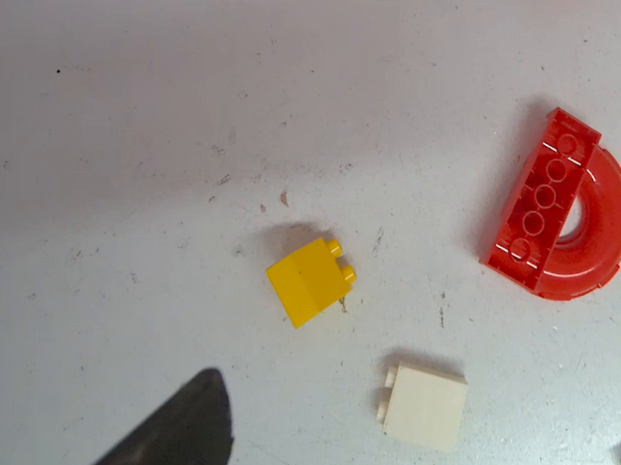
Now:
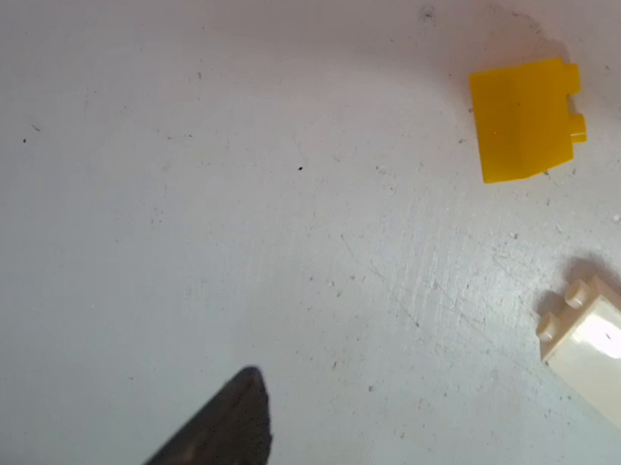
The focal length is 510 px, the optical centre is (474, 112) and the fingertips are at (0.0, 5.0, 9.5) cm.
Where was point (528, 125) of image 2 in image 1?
[313, 282]
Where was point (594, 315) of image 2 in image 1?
[400, 382]
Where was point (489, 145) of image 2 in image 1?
[291, 305]
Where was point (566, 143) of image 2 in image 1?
[345, 283]
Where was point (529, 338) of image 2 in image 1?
[376, 430]
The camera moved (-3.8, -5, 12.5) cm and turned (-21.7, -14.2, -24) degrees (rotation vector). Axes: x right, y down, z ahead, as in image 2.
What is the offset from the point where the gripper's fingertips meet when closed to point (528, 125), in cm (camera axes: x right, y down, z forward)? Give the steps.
In image 1: (313, 282)
Lens distortion: small
Without the rotation = (313, 282) rotated by (21.7, 14.2, 24) degrees = (434, 36)
Shift in x = 434 − 528 = -94 px
Pixels from centre = 434 − 474 = -40 px
Depth = (focal length × move right − pixels from centre × move ahead) / shift = (510 × (-3.8) − (-40) × 12.5) / (-94) = (-1938 − (-500)) / (-94) = -1438 / (-94) = 15.3 cm
Right of the camera = (x − centre x) × depth / focal length = (528 − 474) × 15.3 / 510 = 1.6 cm
Down from the camera = (y − centre y) × depth / focal length = (125 − 112) × 15.3 / 510 = 0.4 cm
From the fingertips = (right, down, depth) − fingertips = (1.6, 0.4, 15.3) − (0.0, 5.0, 9.5) = (1.6, -4.6, 5.8) cm
Would the fingertips close on that exact spot? no
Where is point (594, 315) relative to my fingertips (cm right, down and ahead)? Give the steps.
In image 1: (400, 382)
Lens distortion: small
Without the rotation = (400, 382) rotated by (21.7, 14.2, 24) degrees = (473, 147)
Shift in y = 147 − 315 = -168 px
Pixels from centre = 147 − 112 = 35 px
Depth = (focal length × move down − pixels from centre × move ahead) / shift = (510 × (-5) − 35 × 12.5) / (-168) = (-2550 − 437.5) / (-168) = -2987.5 / (-168) = 17.8 cm
Right of the camera ≈ 4.2 cm
Down from the camera ≈ 6.7 cm
From the fingertips = (right, down, depth) − fingertips = (4.2, 6.7, 17.8) − (0.0, 5.0, 9.5) = (4.2, 1.7, 8.3) cm
Would the fingertips close on that exact spot? no
